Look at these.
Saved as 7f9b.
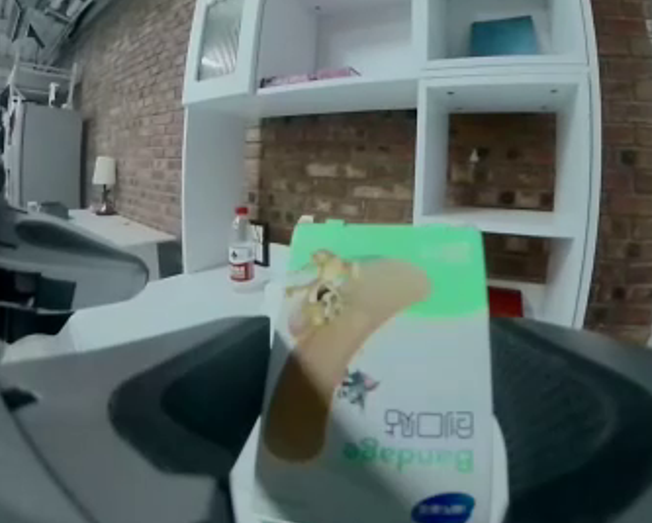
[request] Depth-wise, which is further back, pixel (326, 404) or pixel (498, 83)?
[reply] pixel (498, 83)
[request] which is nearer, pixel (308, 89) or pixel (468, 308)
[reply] pixel (468, 308)
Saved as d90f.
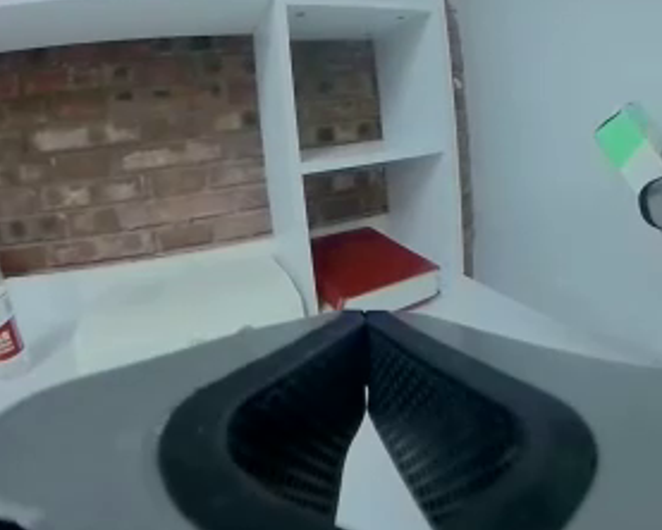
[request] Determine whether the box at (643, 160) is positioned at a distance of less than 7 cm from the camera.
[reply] no
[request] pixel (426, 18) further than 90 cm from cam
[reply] no
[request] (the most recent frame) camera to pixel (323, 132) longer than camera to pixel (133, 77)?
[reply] yes
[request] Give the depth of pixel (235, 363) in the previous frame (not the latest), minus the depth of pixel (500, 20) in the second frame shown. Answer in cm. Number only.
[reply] -60.3
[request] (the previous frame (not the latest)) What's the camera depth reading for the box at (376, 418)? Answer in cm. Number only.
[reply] 8.1
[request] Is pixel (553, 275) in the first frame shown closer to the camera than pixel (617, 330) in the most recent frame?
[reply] yes
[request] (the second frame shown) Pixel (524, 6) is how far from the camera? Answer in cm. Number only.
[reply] 61.0
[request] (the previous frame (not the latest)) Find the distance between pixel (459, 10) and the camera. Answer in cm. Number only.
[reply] 50.3
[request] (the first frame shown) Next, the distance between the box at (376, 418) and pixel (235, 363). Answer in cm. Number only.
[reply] 4.1
